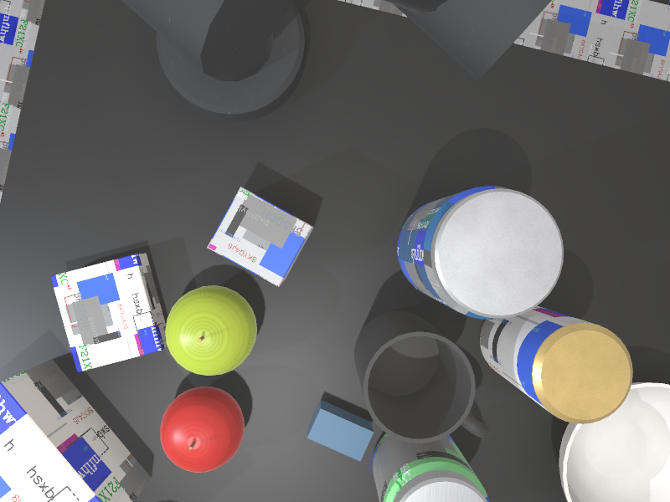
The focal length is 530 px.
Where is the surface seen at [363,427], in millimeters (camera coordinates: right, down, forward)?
(23, 146, 436)

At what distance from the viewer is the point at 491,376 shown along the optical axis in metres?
0.462

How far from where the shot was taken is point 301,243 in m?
0.394

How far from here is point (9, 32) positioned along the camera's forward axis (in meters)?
1.304

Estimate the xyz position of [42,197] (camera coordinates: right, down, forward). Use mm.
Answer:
(-248, -45, 449)

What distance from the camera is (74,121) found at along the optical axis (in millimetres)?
448

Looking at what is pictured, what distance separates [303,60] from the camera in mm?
432

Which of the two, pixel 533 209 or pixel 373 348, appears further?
pixel 373 348

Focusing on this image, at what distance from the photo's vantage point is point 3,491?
38.0cm

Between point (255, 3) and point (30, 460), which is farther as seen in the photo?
point (30, 460)

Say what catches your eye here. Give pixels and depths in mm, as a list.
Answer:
- can [560, 362]: 339 mm
- box [110, 311]: 424 mm
- block [340, 430]: 436 mm

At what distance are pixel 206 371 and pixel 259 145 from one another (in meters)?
0.191

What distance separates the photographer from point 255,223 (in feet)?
1.287

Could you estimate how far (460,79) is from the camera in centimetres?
45.5

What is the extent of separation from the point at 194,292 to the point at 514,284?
0.769ft

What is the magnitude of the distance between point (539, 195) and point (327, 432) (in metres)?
0.271

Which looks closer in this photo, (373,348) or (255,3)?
(255,3)

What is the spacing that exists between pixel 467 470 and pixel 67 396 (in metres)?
0.320
